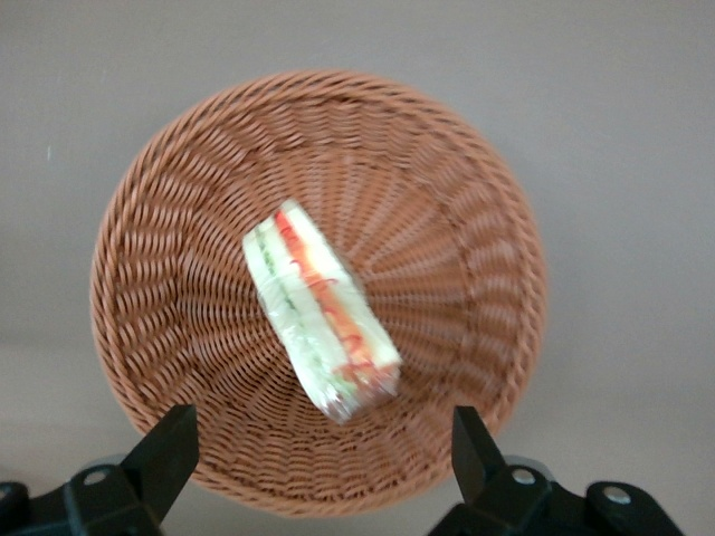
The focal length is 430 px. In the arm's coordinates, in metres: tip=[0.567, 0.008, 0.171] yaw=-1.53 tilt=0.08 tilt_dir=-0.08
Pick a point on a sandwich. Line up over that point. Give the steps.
Sandwich: at (322, 314)
Going straight down, the gripper lands at: (333, 377)
Error right in the picture ≈ -0.007 m
Error up in the picture ≈ 0.025 m
Picture right, in the arm's axes = (cos(yaw), sin(yaw)) = (cos(-1.53), sin(-1.53)) = (0.041, -0.999)
Picture up, in the arm's axes = (-sin(yaw), cos(yaw)) = (0.999, 0.041)
Move = error right × picture right + error up × picture up = -0.007 × (0.041, -0.999) + 0.025 × (0.999, 0.041) = (0.025, 0.008) m
Target = tip + move = (0.567, 0.008) + (0.025, 0.008) = (0.592, 0.016) m
Length of the move = √(0.025² + 0.008²) = 0.026 m
Lined up already (within 0.02 m)? 0.026 ≥ 0.02, so no
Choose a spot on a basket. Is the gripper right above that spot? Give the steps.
Basket: at (447, 223)
Going straight down, the gripper lands at: (333, 377)
Error right in the picture ≈ 0.078 m
Error up in the picture ≈ 0.075 m
Picture right, in the arm's axes = (cos(yaw), sin(yaw)) = (cos(-1.53), sin(-1.53)) = (0.041, -0.999)
Picture up, in the arm's axes = (-sin(yaw), cos(yaw)) = (0.999, 0.041)
Move = error right × picture right + error up × picture up = 0.078 × (0.041, -0.999) + 0.075 × (0.999, 0.041) = (0.078, -0.075) m
Target = tip + move = (0.567, 0.008) + (0.078, -0.075) = (0.645, -0.067) m
Length of the move = √(0.078² + (-0.075)²) = 0.108 m
Lined up (within 0.02 m)? 0.108 ≥ 0.02, so no
